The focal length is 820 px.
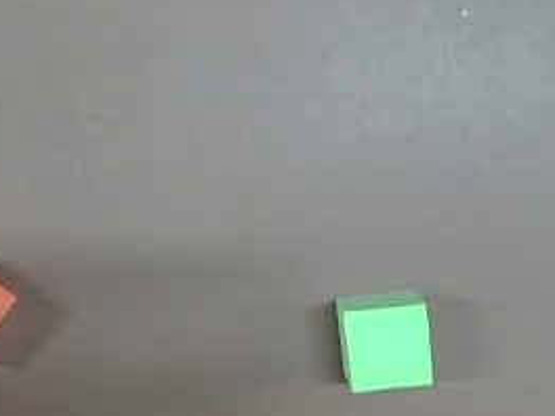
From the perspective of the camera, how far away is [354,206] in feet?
2.034

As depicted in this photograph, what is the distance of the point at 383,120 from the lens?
61.4 cm

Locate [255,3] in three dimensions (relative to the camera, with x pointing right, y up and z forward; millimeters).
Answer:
(-15, 147, 611)

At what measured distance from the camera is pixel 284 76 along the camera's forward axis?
0.614 metres

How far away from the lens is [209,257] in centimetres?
62.5

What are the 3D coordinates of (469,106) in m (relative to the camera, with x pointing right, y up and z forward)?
(0.144, 0.075, 0.612)

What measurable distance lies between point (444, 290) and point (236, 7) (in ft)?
0.861

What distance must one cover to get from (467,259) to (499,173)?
0.069 meters

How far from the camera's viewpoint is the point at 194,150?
0.620 metres

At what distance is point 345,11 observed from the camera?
2.000 feet

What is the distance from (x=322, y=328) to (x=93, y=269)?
18.2cm

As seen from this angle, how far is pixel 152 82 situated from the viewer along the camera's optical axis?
0.618 m

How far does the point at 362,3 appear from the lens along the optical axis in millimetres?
609

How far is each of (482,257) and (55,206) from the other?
1.074ft

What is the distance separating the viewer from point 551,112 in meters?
0.611

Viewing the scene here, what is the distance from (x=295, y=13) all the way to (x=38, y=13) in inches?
7.35

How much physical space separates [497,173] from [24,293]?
374 mm

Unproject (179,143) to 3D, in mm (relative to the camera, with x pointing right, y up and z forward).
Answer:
(-72, 47, 620)
